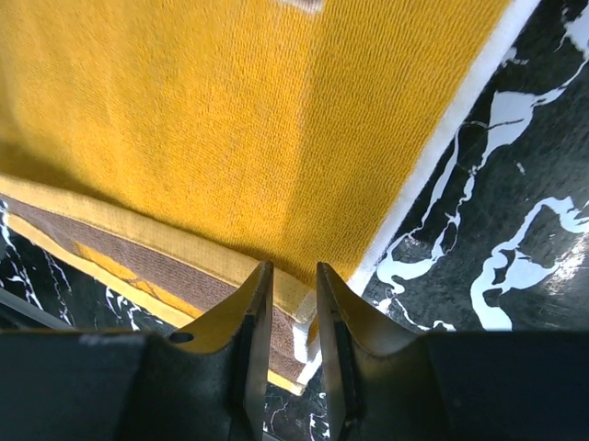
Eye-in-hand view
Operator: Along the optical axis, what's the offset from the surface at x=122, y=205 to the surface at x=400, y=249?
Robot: -4.0 cm
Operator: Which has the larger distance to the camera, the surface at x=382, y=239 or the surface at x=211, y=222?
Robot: the surface at x=211, y=222
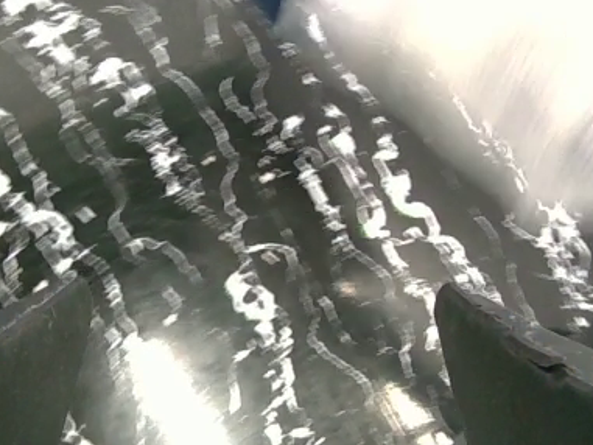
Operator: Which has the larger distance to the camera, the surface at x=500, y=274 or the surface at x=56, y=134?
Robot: the surface at x=500, y=274
